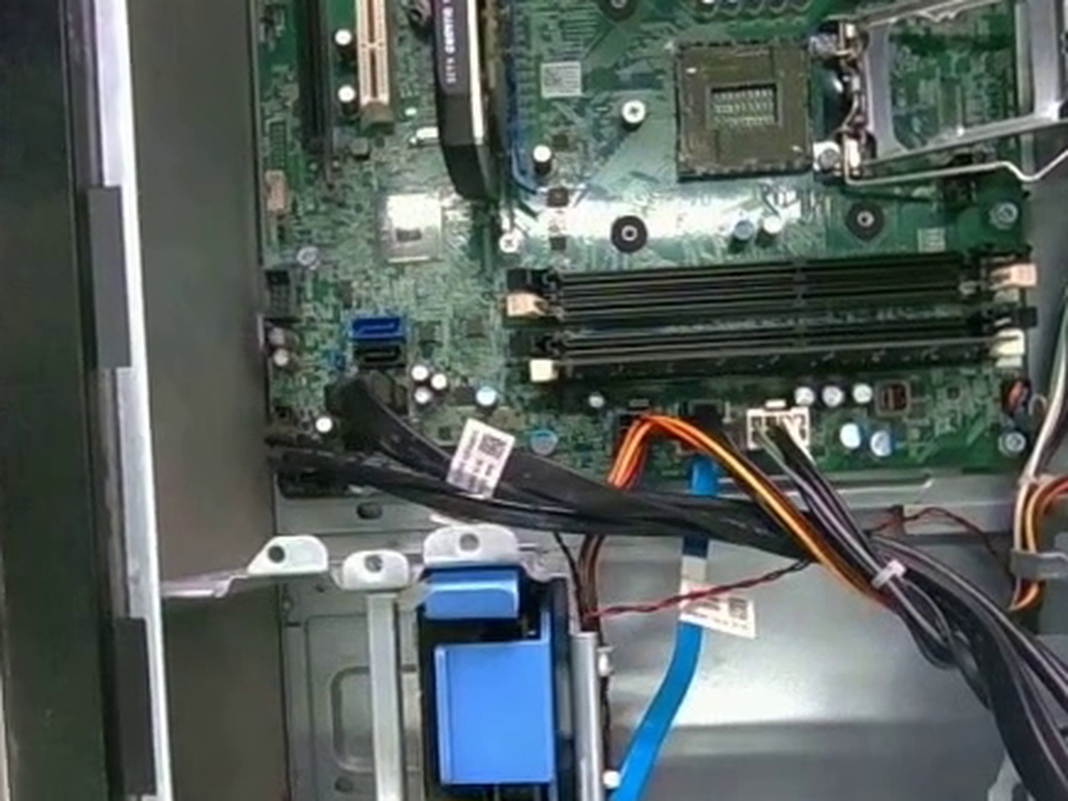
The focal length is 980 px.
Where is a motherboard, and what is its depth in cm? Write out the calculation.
Position in the image: (569, 204)
Edges: (265, 210), (1025, 210)
Size in pixels = 1025 - 265 = 760 px
Actual size ~ 24.3 cm
Distance from the camera = focal length * actual size / size in pixels = 980 * 24.3 / 760 = 31.3 cm
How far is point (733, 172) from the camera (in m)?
0.311
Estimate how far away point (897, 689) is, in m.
0.332
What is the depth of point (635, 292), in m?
0.309
